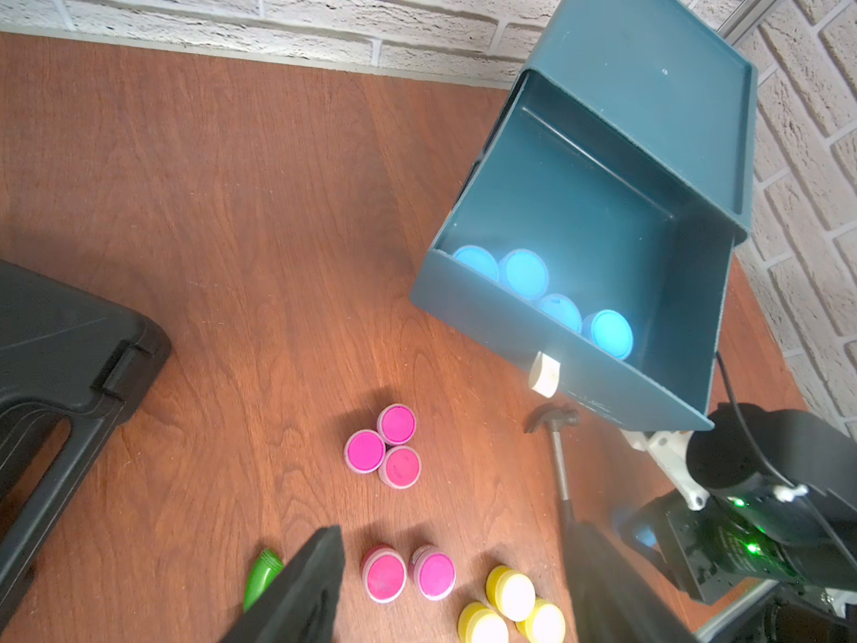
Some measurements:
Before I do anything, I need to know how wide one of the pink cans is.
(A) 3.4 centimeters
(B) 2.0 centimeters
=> (A) 3.4 centimeters
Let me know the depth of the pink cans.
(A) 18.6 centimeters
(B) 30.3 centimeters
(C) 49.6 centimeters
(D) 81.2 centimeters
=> (B) 30.3 centimeters
